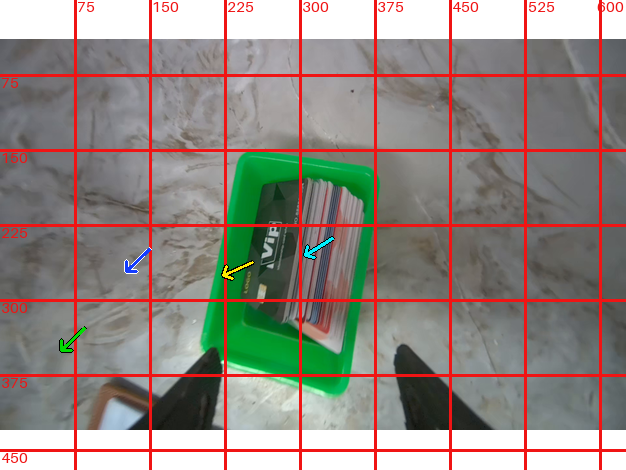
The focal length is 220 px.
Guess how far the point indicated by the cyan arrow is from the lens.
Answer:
About 14.1 cm from the camera.
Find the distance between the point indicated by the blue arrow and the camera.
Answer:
That's 20.0 cm.
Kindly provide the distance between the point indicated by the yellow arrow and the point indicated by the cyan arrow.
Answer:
Looks like 5.6 cm.
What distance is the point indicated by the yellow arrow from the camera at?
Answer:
Around 14.7 cm.
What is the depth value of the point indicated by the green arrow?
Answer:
It's about 20.1 cm away.
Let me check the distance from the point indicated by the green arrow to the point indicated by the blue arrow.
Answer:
Just about 9.2 cm.
